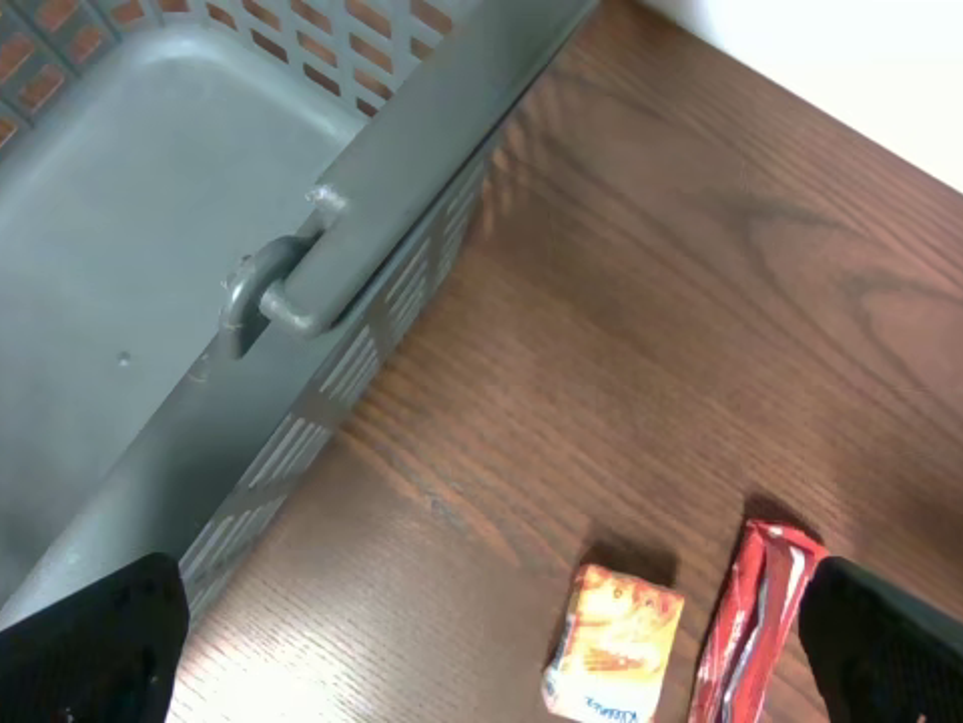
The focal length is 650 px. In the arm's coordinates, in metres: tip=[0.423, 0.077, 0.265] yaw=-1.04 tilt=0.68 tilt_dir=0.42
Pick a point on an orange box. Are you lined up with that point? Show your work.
Orange box: pixel (600, 685)
Going straight down, the gripper lands at: (443, 532)
Gap right in the picture: about 0.078 m
Gap up in the picture: about -0.073 m
Picture right, in the arm's axes = (cos(yaw), sin(yaw)) = (cos(-1.04), sin(-1.04)) = (0.506, -0.862)
Picture up, in the arm's axes = (-sin(yaw), cos(yaw)) = (0.862, 0.506)
Move = gap right * picture right + gap up * picture up = 0.078 * (0.506, -0.862) + (-0.073) * (0.862, 0.506) = (-0.023, -0.104) m
Goal = tip + move = (0.423, 0.077) + (-0.023, -0.104) = (0.400, -0.027) m
Distance to move = sqrt((-0.023)^2 + (-0.104)^2) = 0.107 m
Lined up (within 0.02 m)? 0.107 >= 0.02, so no
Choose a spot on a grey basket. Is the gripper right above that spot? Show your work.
Grey basket: pixel (129, 179)
Going straight down, the gripper lands at: (443, 532)
Gap right in the picture: about -0.191 m
Gap up in the picture: about 0.200 m
Picture right, in the arm's axes = (cos(yaw), sin(yaw)) = (cos(-1.04), sin(-1.04)) = (0.506, -0.862)
Picture up, in the arm's axes = (-sin(yaw), cos(yaw)) = (0.862, 0.506)
Move = gap right * picture right + gap up * picture up = -0.191 * (0.506, -0.862) + 0.200 * (0.862, 0.506) = (0.076, 0.266) m
Goal = tip + move = (0.423, 0.077) + (0.076, 0.266) = (0.499, 0.343) m
Distance to move = sqrt(0.076^2 + 0.266^2) = 0.277 m
Lined up (within 0.02 m)? 0.277 >= 0.02, so no
